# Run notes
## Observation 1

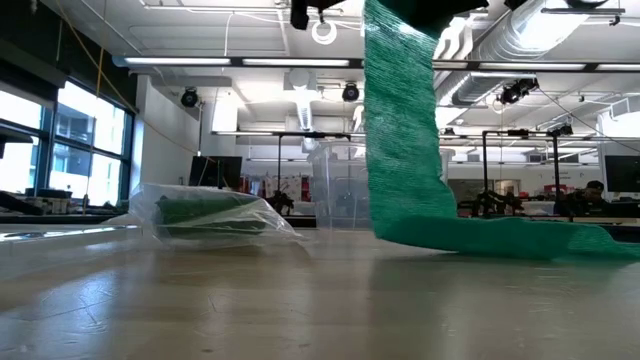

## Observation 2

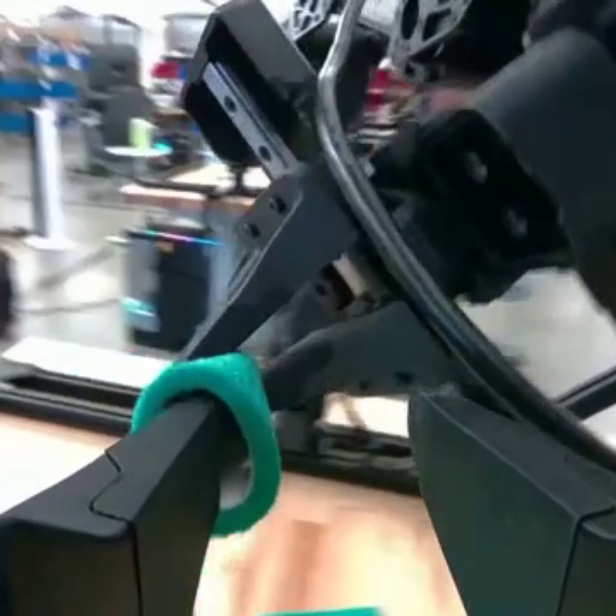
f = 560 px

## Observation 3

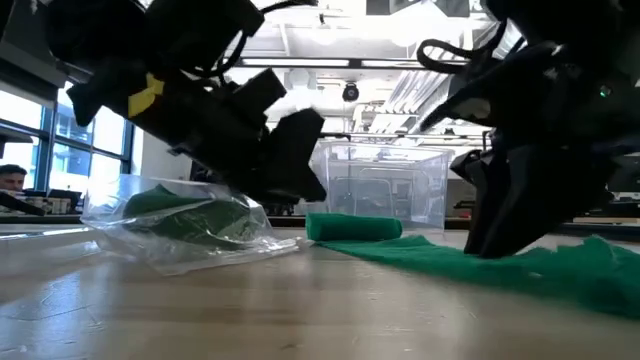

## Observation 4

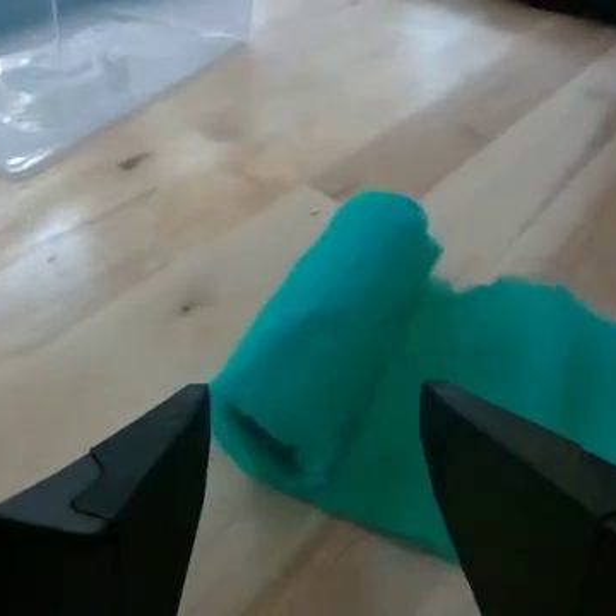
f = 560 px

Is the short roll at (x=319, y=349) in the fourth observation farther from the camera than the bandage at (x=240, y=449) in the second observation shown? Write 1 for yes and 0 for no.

1

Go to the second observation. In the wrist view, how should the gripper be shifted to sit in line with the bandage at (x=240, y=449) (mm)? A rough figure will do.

left by 13 mm, then down by 2 mm

